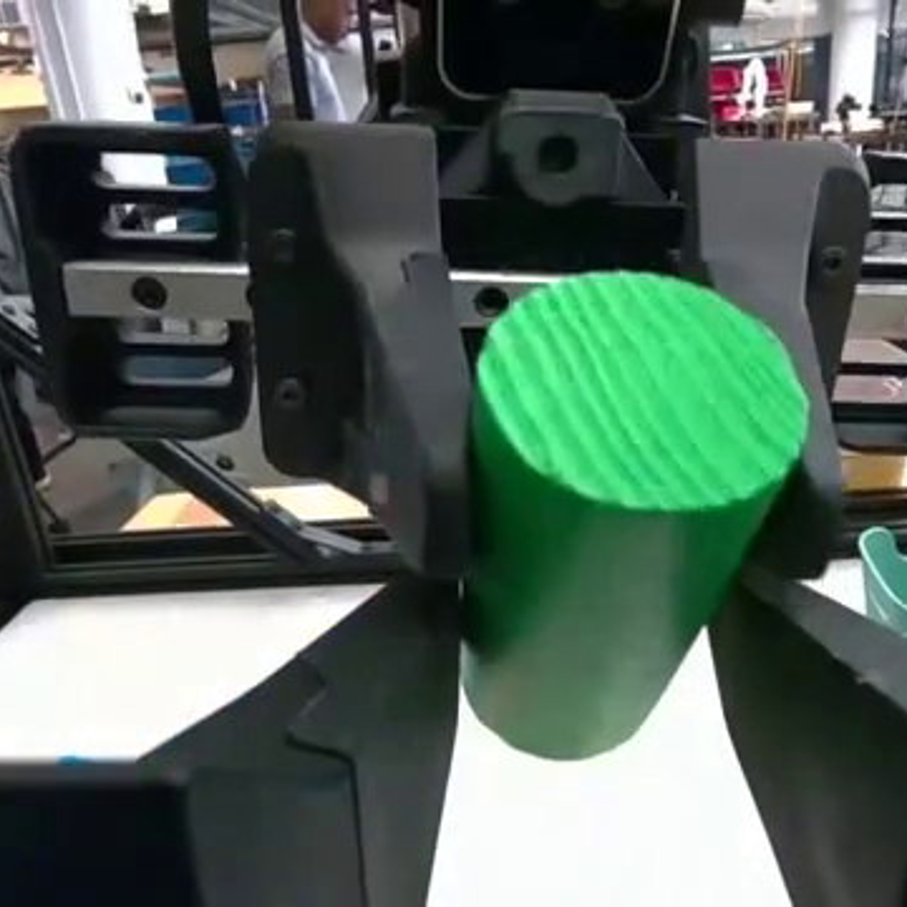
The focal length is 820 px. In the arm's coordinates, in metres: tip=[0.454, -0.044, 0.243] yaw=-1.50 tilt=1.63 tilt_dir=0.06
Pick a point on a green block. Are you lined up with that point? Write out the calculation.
Green block: pixel (641, 399)
Spot straight below the gripper: below the picture
Offset right in the picture: about 0.004 m
Offset up in the picture: about -0.027 m (measured parallel to the ground, though from here the point appears above the landing spot)
Picture right, in the arm's axes = (cos(yaw), sin(yaw)) = (cos(-1.50), sin(-1.50)) = (0.071, -0.997)
Picture up, in the arm's axes = (-sin(yaw), cos(yaw)) = (0.997, 0.071)
Move = offset right * picture right + offset up * picture up = 0.004 * (0.071, -0.997) + (-0.027) * (0.997, 0.071) = (-0.027, -0.006) m
Goal = tip + move = (0.454, -0.044) + (-0.027, -0.006) = (0.427, -0.050) m
Distance to move = sqrt((-0.027)^2 + (-0.006)^2) = 0.028 m
Lined up (within 0.02 m)? 0.028 >= 0.02, so no
